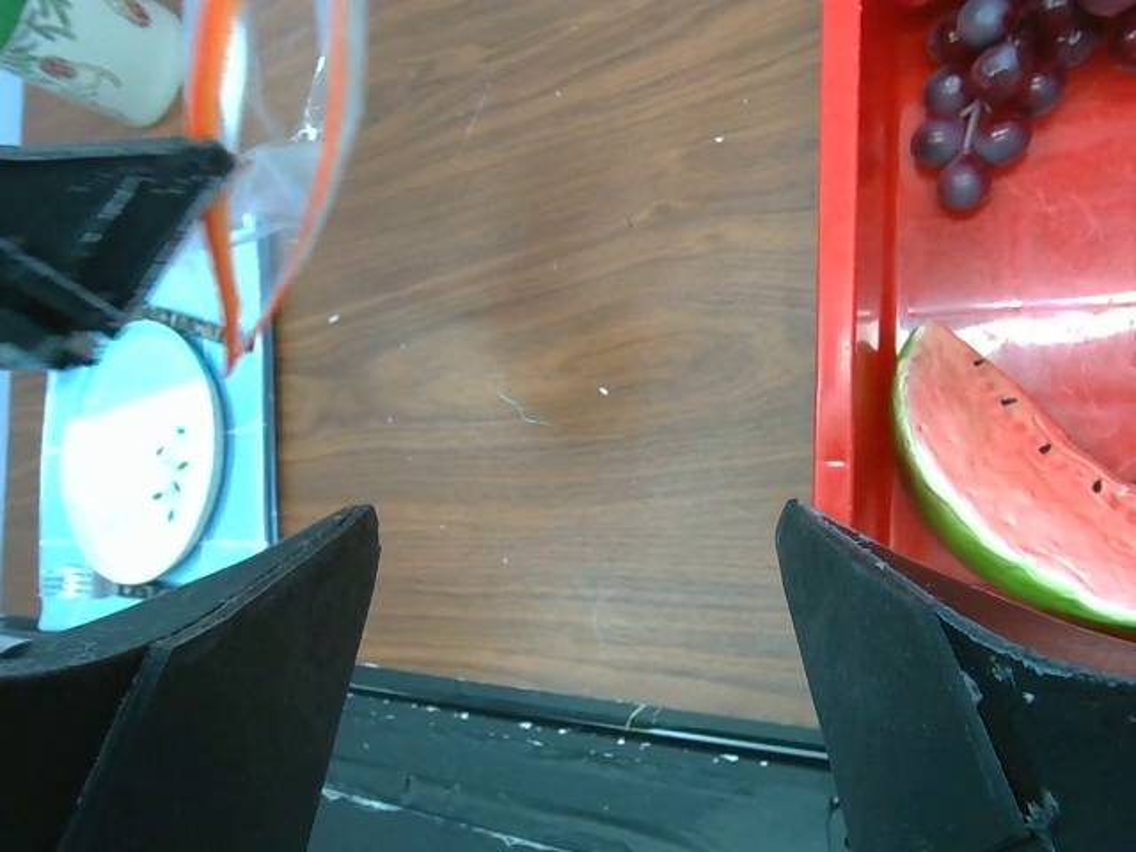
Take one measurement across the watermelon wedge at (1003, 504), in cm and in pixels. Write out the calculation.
Actual size ≈ 6.2 cm
Edges: (959, 556), (1064, 435)
Size in pixels = √((1064 - 959)² + (556 - 435)²) = 160 px
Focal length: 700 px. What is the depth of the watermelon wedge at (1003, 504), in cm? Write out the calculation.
Distance from the camera = focal length × actual size / size in pixels = 700 × 6.2 / 160 = 27.1 cm
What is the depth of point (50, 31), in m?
0.495
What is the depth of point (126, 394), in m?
0.564
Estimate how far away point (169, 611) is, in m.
0.088
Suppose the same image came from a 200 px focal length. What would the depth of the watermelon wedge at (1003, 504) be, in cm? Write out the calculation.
Distance from the camera = focal length × actual size / size in pixels = 200 × 6.2 / 160 = 7.8 cm
